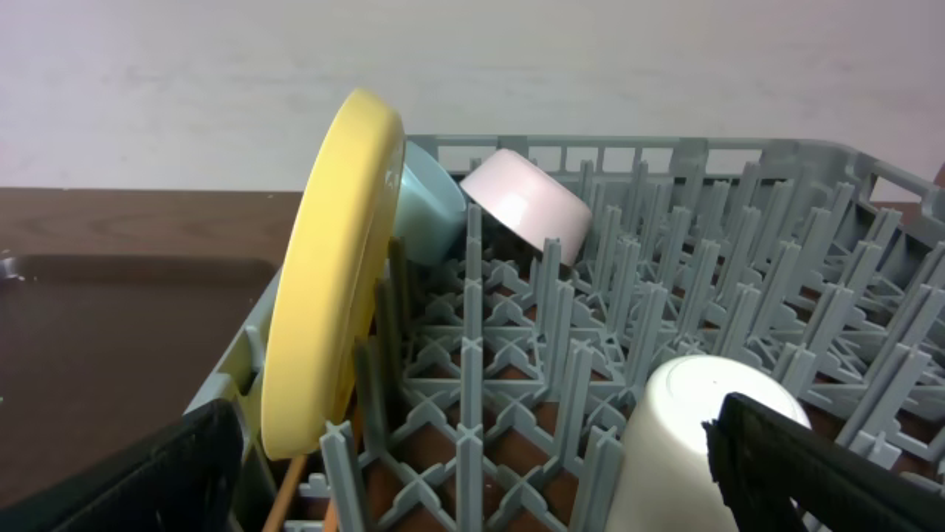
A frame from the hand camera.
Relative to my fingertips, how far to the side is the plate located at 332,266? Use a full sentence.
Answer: The side-to-side move that centers the gripper on the plate located at 332,266 is 0.048 m to the left.
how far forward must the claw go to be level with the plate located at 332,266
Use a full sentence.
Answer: The along-axis distance from the fingertips to the plate located at 332,266 works out to 0.081 m.
